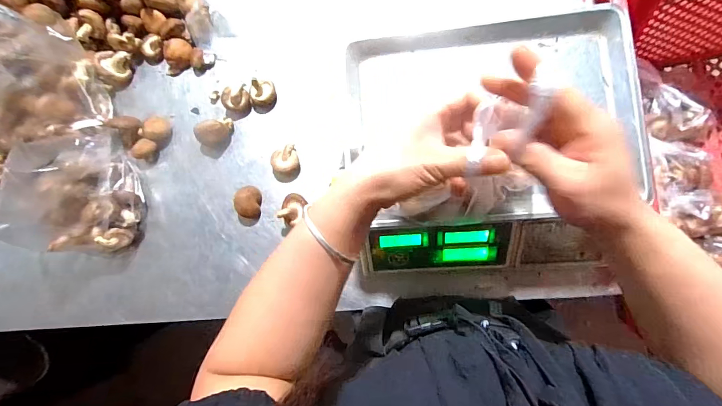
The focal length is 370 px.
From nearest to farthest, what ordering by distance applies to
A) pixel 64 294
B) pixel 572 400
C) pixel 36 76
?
pixel 572 400 < pixel 36 76 < pixel 64 294

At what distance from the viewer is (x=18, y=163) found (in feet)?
1.654

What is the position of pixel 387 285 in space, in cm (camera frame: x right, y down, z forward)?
(3.8, 11.9, 53.4)

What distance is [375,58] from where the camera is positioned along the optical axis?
0.479 m

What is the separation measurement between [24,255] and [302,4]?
624mm

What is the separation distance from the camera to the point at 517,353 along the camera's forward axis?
0.209 meters

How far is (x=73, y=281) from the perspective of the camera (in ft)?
2.054

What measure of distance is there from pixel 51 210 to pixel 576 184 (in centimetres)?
71.1

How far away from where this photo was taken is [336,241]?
29.1cm

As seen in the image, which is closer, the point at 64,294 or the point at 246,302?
the point at 246,302

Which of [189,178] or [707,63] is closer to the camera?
[189,178]

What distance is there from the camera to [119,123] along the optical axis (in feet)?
1.937

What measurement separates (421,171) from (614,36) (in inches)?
13.44

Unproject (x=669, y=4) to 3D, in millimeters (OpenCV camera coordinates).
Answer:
(466, -300, 570)

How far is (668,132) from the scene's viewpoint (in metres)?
0.654

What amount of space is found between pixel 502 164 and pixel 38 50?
668mm

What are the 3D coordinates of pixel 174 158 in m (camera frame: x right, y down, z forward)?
(-0.312, -0.074, 0.623)

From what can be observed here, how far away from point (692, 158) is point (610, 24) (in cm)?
36.0

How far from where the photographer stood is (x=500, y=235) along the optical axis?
475 millimetres

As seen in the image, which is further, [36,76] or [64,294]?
[64,294]

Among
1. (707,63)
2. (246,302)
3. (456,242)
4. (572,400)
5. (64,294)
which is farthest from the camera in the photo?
(707,63)

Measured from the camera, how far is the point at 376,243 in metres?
0.497

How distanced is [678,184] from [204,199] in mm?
781
